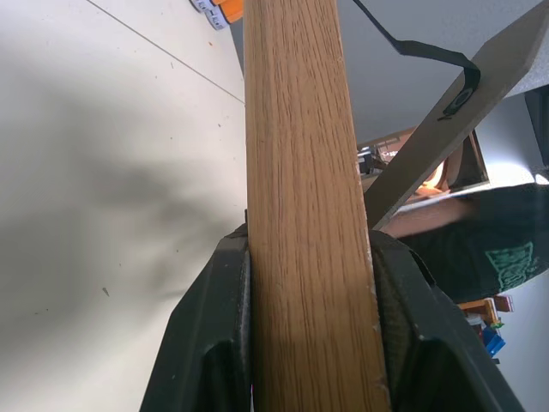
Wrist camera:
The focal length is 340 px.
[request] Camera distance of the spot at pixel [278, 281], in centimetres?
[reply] Looks like 7.3 centimetres.
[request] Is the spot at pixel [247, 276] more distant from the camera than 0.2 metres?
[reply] no
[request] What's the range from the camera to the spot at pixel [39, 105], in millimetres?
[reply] Roughly 204 millimetres from the viewpoint.
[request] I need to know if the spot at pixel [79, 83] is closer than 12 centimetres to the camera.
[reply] no
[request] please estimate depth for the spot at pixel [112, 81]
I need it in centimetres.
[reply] About 27.8 centimetres.
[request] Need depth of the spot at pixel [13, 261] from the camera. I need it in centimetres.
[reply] It's roughly 16.3 centimetres from the lens.
